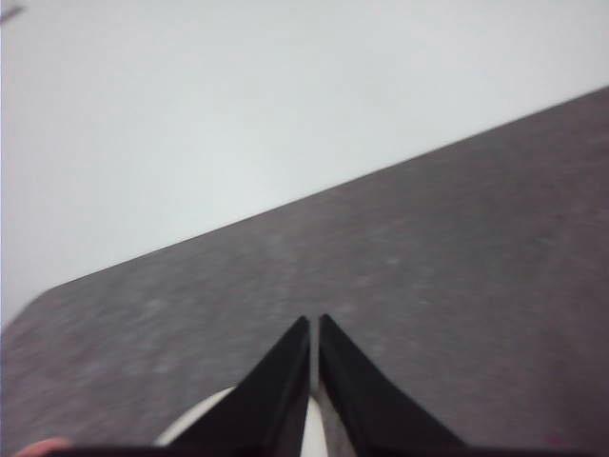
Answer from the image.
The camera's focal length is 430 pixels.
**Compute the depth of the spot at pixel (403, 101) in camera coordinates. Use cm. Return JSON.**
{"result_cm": 70.7}

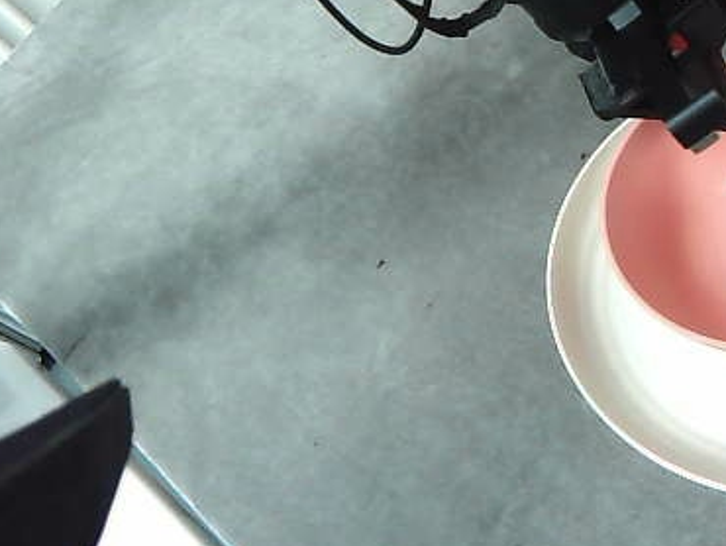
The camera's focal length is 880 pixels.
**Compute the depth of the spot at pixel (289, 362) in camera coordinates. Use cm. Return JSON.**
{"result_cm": 47.9}

